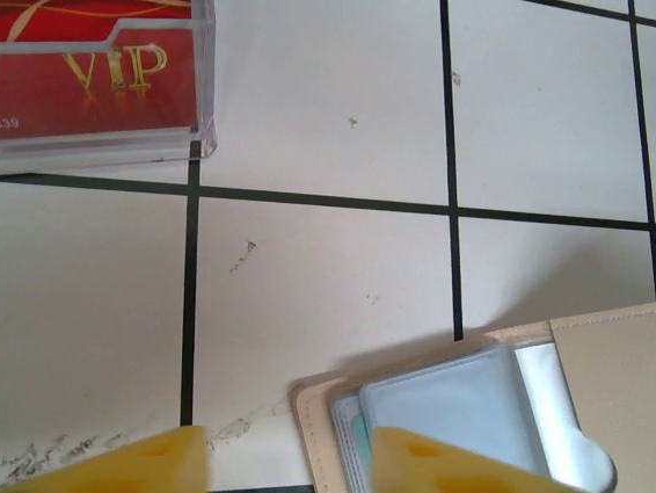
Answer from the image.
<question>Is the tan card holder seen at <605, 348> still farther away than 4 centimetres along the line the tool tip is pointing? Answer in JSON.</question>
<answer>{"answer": true}</answer>
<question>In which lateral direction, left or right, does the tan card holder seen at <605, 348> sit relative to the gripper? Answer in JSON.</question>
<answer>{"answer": "right"}</answer>
